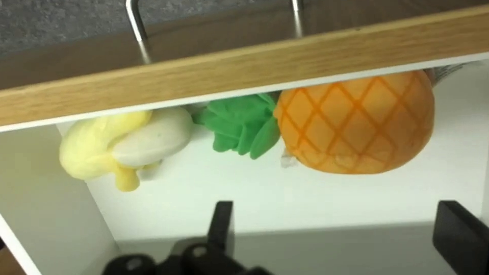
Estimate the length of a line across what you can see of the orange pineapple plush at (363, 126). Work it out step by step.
Actual span ≈ 9.2 cm
Endpoints: (283, 138), (434, 116)
Span in pixels = √((434 − 283)² + (138 − 116)²) = 153 px
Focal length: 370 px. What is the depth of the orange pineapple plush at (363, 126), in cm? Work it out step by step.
Distance from the camera = focal length × actual span ÷ span in pixels = 370 × 9.2 ÷ 153 = 22.2 cm
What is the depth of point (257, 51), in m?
0.161
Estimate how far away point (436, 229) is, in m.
0.159
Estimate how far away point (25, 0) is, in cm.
101.4
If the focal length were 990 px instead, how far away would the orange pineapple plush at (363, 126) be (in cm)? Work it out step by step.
Distance from the camera = focal length × actual span ÷ span in pixels = 990 × 9.2 ÷ 153 = 59.5 cm
